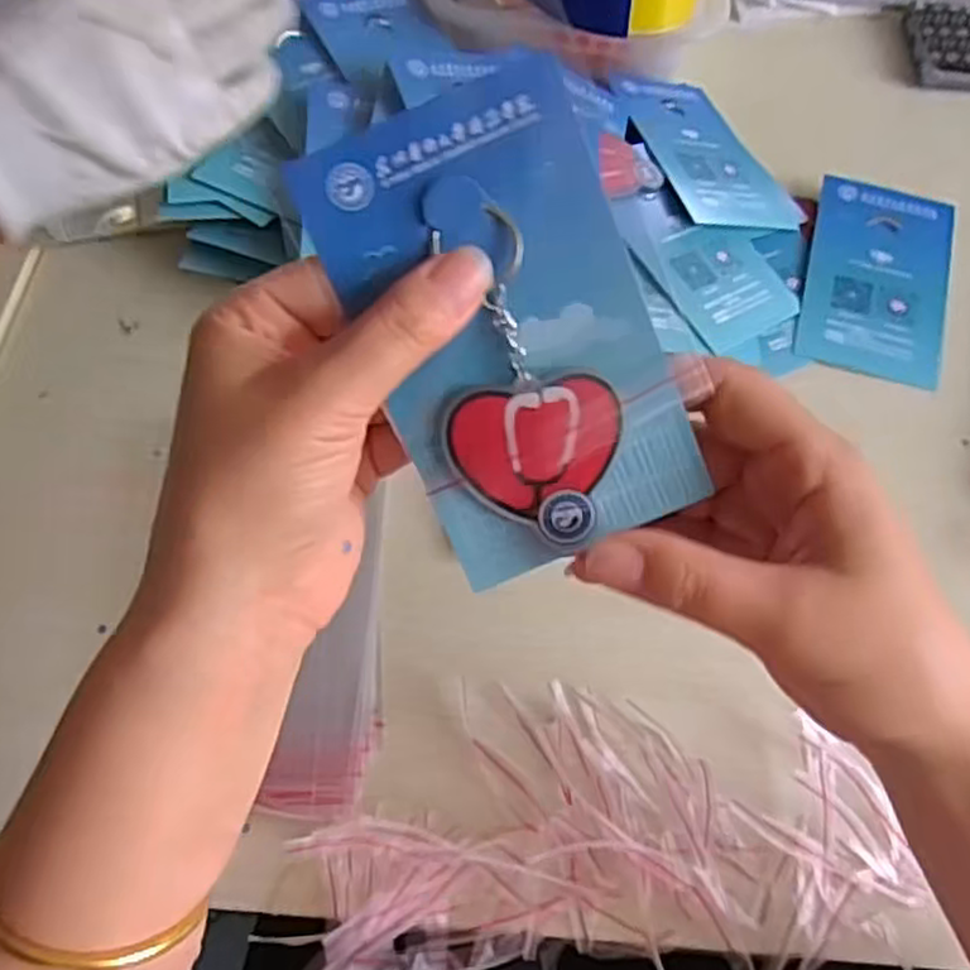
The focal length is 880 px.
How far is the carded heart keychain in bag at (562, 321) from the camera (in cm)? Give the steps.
Edges: (413, 110), (604, 536)
Real size ≈ 13.4 cm
Size in pixels = √((604 − 413)² + (536 − 110)²) = 467 px
Distance = focal length × real size / size in pixels = 880 × 13.4 / 467 = 25.3 cm
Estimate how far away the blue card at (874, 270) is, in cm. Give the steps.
Edges: (894, 189), (863, 374)
Real size ≈ 10.8 cm
Size in pixels = √((894 − 863)² + (374 − 189)²) = 188 px
Distance = focal length × real size / size in pixels = 880 × 10.8 / 188 = 50.6 cm
